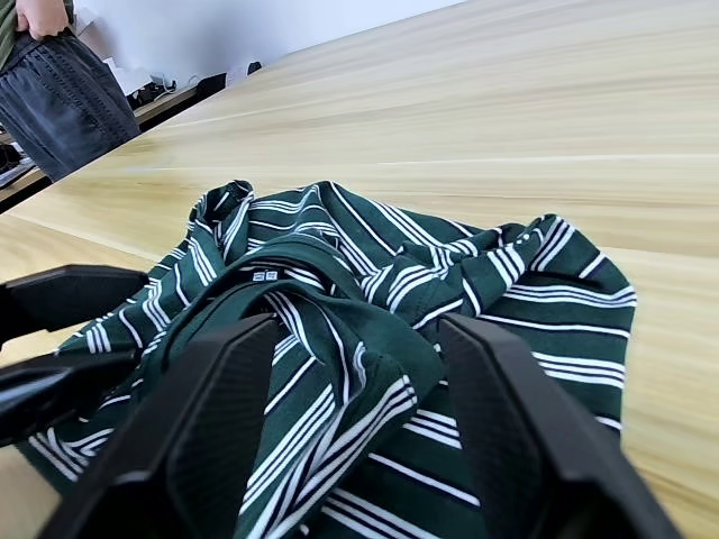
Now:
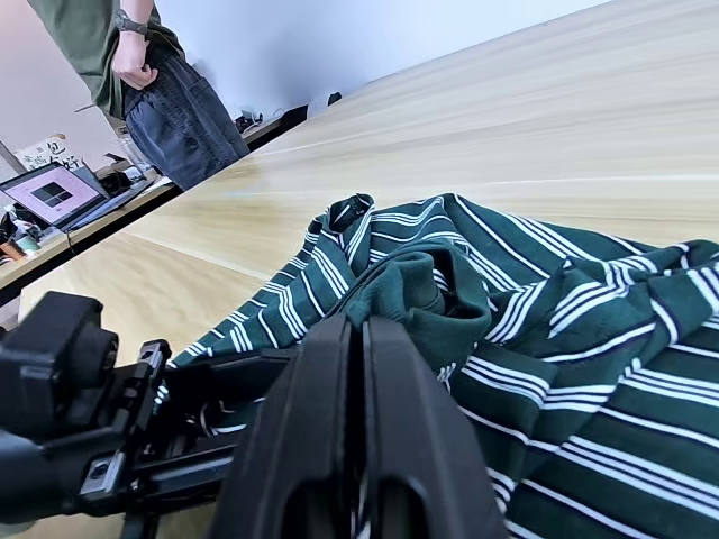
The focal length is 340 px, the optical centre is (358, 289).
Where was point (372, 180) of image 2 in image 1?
[279, 157]
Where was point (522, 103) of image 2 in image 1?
[423, 85]
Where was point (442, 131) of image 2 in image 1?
[350, 110]
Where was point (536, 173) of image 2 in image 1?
[424, 154]
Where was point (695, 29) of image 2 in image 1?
[577, 19]
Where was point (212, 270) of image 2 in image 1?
[105, 253]
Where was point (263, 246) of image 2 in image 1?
[162, 226]
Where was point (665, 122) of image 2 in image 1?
[534, 108]
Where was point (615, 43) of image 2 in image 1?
[508, 30]
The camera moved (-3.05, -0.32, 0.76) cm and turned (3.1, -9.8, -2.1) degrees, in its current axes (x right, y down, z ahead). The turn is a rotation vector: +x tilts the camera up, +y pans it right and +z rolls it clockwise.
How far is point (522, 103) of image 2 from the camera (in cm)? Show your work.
Match in image 1: (423, 85)
Lens distortion: small
With the camera's turn undone = (423, 85) rotated by (-3.1, 9.8, 2.1) degrees = (490, 103)
Disparity in x = 490 - 522 = -32 px
Pixels from centre = 490 - 358 = 132 px
Depth = (focal length · move right - pixels from centre · move ahead) / disparity = (340 · (-3.05) - 132 · 0.76) / (-32) = (-1037 - 100.32) / (-32) = -1137.32 / (-32) = 35.5 cm
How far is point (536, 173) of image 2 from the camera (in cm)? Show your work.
Match in image 1: (424, 154)
Lens distortion: small
With the camera's turn undone = (424, 154) rotated by (-3.1, 9.8, 2.1) degrees = (490, 172)
Disparity in x = 490 - 536 = -46 px
Pixels from centre = 490 - 358 = 132 px
Depth = (focal length · move right - pixels from centre · move ahead) / disparity = (340 · (-3.05) - 132 · 0.76) / (-46) = (-1037 - 100.32) / (-46) = -1137.32 / (-46) = 24.7 cm
